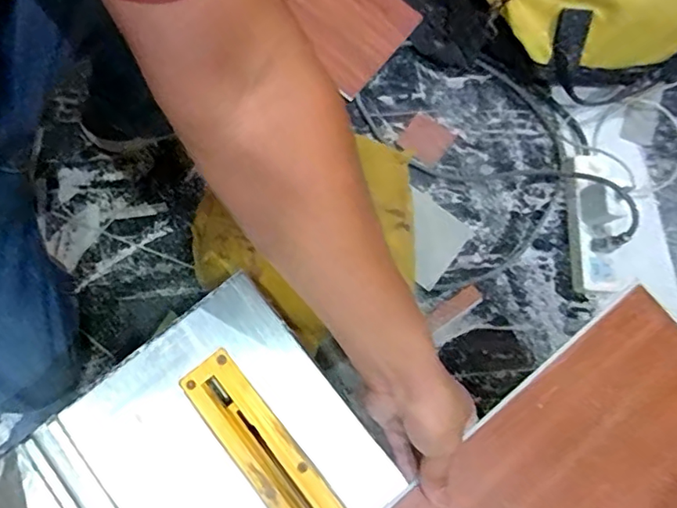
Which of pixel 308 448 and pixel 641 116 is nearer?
pixel 308 448

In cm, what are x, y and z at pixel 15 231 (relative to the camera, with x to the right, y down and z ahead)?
(-30.8, -2.1, 48.4)

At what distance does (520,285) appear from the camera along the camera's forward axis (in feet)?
2.792

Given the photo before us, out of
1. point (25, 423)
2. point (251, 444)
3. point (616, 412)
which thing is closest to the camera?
point (251, 444)

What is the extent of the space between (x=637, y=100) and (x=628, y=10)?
16.3 cm

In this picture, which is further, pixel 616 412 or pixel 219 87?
pixel 616 412

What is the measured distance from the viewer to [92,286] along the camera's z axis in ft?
2.432

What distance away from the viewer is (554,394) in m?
0.525

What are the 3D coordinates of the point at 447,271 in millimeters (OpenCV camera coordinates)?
(149, 23, 831)

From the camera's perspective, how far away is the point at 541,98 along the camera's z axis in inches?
35.67

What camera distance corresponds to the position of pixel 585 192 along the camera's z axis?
0.835 metres

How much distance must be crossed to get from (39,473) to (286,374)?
8.80 inches

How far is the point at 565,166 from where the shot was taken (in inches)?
34.35

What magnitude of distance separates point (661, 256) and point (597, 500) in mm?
509

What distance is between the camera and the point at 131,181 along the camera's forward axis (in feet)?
2.546

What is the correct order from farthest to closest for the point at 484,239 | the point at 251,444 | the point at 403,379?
the point at 484,239 > the point at 251,444 > the point at 403,379

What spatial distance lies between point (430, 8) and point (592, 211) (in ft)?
1.304

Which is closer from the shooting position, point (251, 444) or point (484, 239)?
point (251, 444)

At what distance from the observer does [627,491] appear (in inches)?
20.70

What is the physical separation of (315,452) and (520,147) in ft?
1.977

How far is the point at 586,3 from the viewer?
2.563 feet

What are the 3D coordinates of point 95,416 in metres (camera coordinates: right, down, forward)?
(-0.211, 0.140, 0.456)

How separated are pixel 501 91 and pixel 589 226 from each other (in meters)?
0.246
